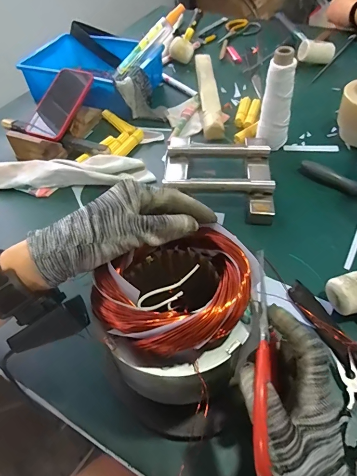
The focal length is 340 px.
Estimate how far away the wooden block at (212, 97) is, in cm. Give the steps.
Edges: (206, 54), (215, 140)
Real span ≈ 19.1 cm
Apparent span = sqrt((215 - 206)^2 + (140 - 54)^2) = 86 px
Depth = focal length * real span / apparent span = 340 * 19.1 / 86 = 75.5 cm
